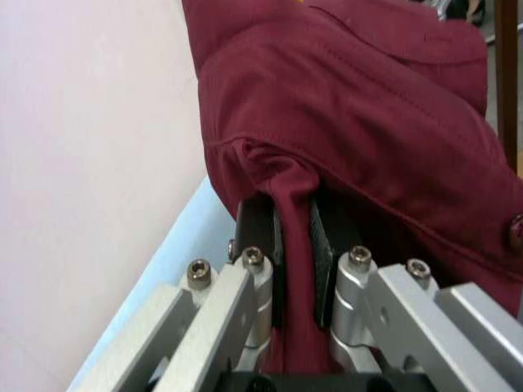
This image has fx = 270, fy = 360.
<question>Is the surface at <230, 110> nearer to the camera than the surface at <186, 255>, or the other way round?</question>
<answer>the surface at <230, 110></answer>
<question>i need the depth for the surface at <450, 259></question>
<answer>0.129 m</answer>
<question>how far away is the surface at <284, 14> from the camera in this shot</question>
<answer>0.131 m</answer>
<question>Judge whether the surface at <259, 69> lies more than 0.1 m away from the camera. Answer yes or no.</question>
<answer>yes</answer>
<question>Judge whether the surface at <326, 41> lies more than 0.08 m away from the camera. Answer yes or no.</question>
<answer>yes</answer>
